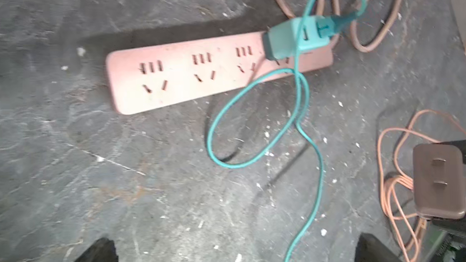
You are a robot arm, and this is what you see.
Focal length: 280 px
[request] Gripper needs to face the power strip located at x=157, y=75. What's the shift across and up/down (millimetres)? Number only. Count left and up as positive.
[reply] [59, 6]
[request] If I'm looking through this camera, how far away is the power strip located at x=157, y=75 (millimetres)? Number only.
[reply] 211
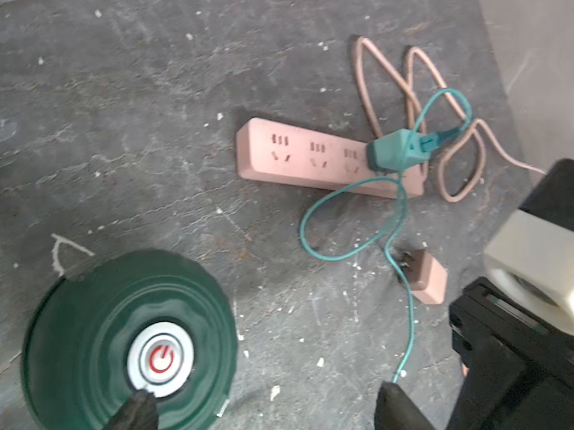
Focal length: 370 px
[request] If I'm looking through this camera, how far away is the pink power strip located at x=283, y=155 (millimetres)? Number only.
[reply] 310
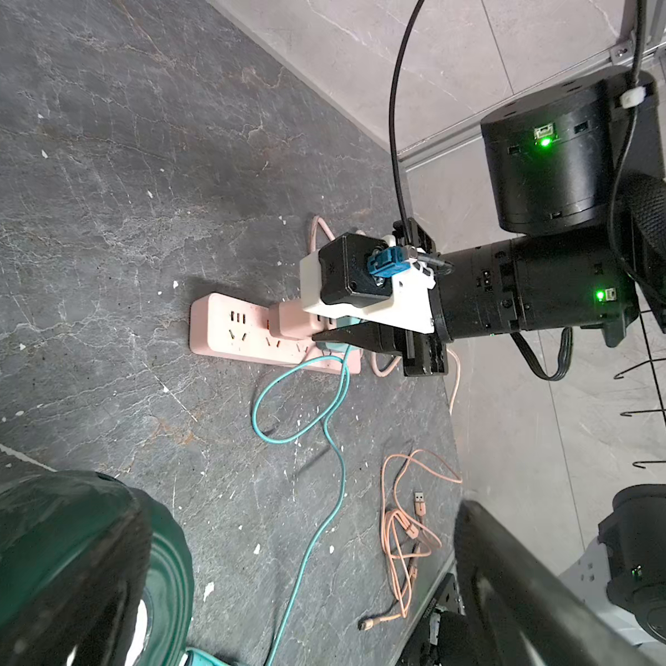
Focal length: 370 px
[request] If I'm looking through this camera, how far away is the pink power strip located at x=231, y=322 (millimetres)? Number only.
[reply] 301
